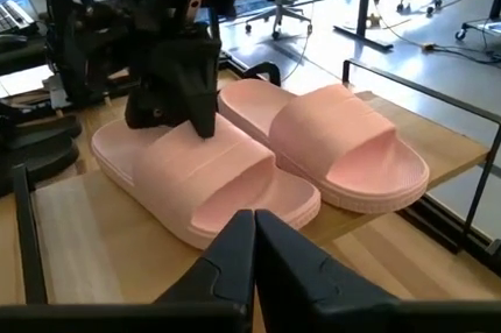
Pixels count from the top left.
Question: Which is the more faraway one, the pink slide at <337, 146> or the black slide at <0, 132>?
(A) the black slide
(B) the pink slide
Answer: A

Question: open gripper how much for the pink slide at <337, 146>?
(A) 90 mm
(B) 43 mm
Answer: A

